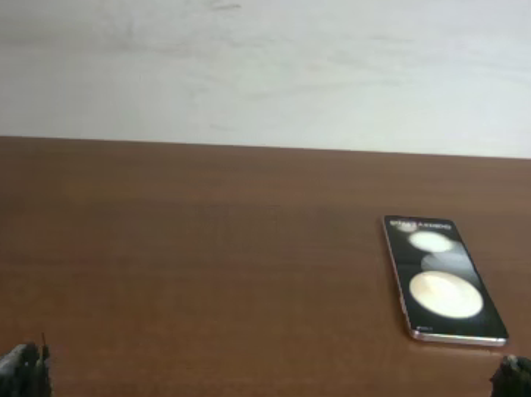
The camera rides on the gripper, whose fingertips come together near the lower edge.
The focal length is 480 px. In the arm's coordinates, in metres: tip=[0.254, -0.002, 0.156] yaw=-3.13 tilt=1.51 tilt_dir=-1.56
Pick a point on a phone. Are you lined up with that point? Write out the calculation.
Phone: pixel (448, 305)
Where the gripper would land if lowered vertically: below the picture
Offset right in the picture ≈ 0.136 m
Offset up in the picture ≈ 0.217 m
Picture right, in the arm's axes = (cos(yaw), sin(yaw)) = (cos(-3.13), sin(-3.13)) = (-1.000, -0.012)
Picture up, in the arm's axes = (-sin(yaw), cos(yaw)) = (0.012, -1.000)
Move = offset right × picture right + offset up × picture up = 0.136 × (-1.000, -0.012) + 0.217 × (0.012, -1.000) = (-0.133, -0.219) m
Goal = tip + move = (0.254, -0.002) + (-0.133, -0.219) = (0.121, -0.221) m
Length of the move = √((-0.133)² + (-0.219)²) = 0.256 m
Lined up (within 0.02 m)? 0.256 ≥ 0.02, so no
